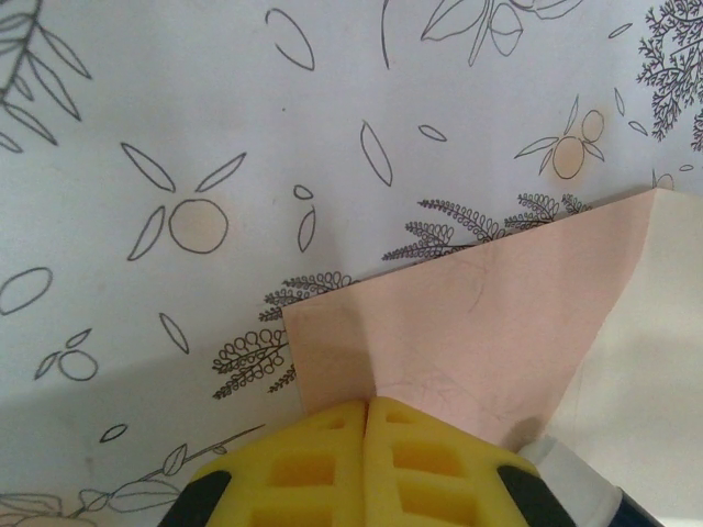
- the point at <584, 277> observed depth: 11.4 centimeters
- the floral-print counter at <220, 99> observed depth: 6.7 centimeters
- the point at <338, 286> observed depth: 8.4 centimeters
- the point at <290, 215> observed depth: 7.7 centimeters
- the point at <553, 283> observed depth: 10.9 centimeters
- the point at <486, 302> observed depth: 10.0 centimeters
